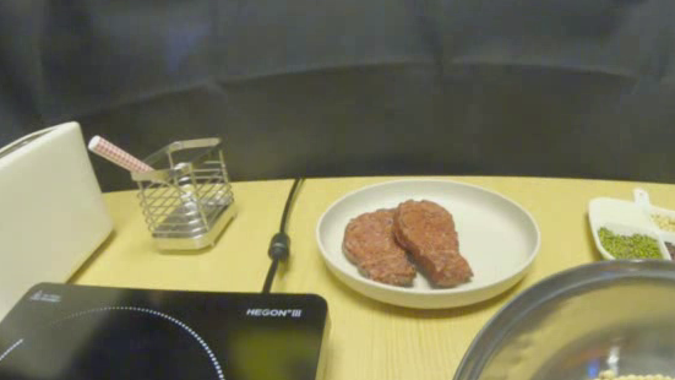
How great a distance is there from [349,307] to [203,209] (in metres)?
0.226

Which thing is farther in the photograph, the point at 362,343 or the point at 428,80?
the point at 428,80

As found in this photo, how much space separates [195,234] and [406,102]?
34.9 cm

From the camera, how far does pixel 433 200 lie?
45.3 centimetres

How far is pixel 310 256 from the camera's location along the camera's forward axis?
39.8 centimetres

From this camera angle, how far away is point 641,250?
291mm

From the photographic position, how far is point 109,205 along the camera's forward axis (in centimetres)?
60.2

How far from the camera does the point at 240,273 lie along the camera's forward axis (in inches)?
14.98

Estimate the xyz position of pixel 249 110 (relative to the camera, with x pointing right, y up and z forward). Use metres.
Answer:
(-0.135, 0.138, 0.575)

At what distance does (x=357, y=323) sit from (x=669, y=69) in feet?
2.124

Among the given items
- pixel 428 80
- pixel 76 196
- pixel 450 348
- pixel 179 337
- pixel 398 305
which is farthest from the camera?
pixel 428 80

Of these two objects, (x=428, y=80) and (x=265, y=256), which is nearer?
(x=265, y=256)

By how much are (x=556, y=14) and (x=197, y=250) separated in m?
0.603

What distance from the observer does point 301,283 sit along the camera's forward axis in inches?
13.92

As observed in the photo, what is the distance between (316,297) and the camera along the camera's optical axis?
0.249 meters

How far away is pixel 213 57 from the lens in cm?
53.7

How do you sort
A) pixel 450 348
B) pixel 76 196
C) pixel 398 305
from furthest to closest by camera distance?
pixel 76 196
pixel 398 305
pixel 450 348

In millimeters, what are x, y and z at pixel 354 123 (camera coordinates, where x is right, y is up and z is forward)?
(23, 113, 573)

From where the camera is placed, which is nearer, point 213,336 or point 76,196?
point 213,336

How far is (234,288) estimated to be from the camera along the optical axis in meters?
0.357

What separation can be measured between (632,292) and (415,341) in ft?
0.530

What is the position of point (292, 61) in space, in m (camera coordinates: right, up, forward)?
(-0.070, 0.209, 0.536)

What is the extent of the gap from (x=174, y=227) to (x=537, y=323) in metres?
0.394
